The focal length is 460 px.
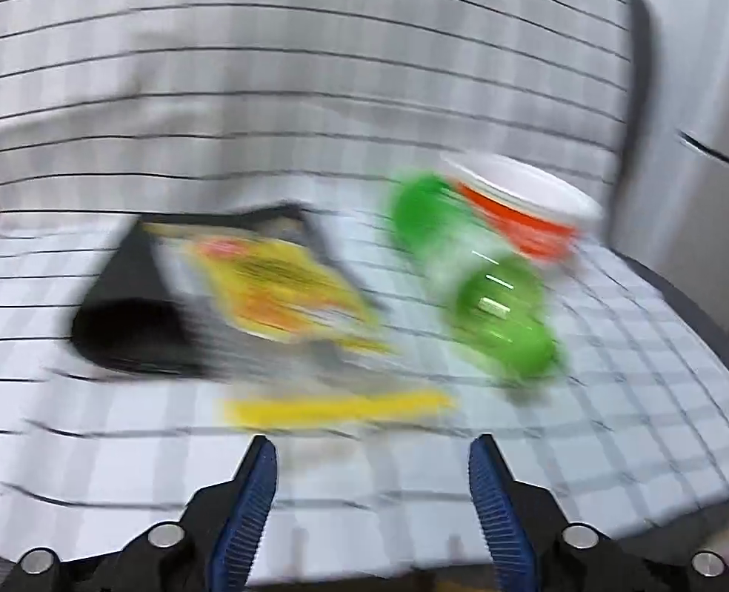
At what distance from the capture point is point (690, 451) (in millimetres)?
233

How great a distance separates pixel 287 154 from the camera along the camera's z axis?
406mm

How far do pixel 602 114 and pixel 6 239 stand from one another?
25.07 inches

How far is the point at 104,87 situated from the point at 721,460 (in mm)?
546

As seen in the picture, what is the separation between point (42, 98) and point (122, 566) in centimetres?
39.2

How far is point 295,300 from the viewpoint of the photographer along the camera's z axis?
0.232m

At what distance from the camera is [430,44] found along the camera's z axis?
1.241ft

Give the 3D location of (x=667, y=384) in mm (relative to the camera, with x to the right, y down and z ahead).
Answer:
(230, 63, 287)

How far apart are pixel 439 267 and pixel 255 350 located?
0.129 metres

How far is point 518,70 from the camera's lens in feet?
1.336

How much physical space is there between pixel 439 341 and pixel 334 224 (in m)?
0.178

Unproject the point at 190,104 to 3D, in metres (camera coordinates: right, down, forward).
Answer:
(-0.145, -0.163, 0.340)

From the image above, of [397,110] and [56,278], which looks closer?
[56,278]

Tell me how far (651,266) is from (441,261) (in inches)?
19.05

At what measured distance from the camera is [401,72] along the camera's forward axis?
0.386 metres

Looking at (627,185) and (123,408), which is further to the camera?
(627,185)

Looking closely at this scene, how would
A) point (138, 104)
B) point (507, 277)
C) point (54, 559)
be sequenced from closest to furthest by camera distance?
point (54, 559)
point (507, 277)
point (138, 104)

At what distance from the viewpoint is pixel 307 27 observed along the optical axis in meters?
0.341

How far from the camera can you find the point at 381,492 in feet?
0.591

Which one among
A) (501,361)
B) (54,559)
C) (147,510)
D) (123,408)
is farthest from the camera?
(501,361)

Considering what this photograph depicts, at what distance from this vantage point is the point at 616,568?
60 mm

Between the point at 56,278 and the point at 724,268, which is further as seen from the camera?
the point at 724,268

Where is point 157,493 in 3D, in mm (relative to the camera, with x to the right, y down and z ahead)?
(-88, 81, 165)
